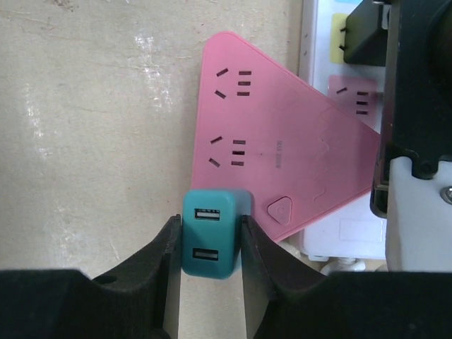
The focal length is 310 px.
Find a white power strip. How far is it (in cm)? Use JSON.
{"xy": [345, 236], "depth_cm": 20.1}
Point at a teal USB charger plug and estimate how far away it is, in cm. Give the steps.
Location: (214, 207)
Endpoints: (216, 190), (216, 278)
Size in pixels = 278 - 190 = 88 px
True size ~ 3.6 cm
Distance from the camera = focal length * true size / size in pixels = 310 * 3.6 / 88 = 12.7 cm
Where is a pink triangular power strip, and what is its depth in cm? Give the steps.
Location: (282, 147)
Endpoints: (198, 100), (346, 203)
Size in pixels = sqrt((346 - 198)**2 + (203 - 100)**2) = 180 px
True size ~ 9.6 cm
Distance from the camera = focal length * true size / size in pixels = 310 * 9.6 / 180 = 16.5 cm
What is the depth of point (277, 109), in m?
0.16
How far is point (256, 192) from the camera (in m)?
0.16
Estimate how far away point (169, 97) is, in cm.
21.5
